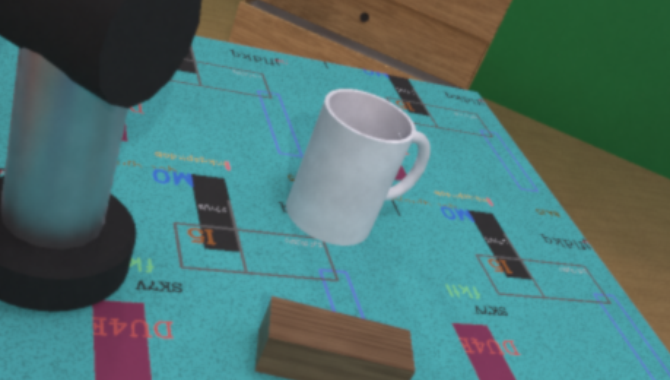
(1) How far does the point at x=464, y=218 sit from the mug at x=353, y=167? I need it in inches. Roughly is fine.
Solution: 7
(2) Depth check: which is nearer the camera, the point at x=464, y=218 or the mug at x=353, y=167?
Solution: mug at x=353, y=167
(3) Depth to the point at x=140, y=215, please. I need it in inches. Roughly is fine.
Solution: 23
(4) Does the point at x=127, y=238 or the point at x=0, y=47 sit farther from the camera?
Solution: point at x=0, y=47
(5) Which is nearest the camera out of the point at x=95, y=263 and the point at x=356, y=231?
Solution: point at x=95, y=263
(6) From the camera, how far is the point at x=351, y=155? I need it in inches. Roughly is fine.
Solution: 23
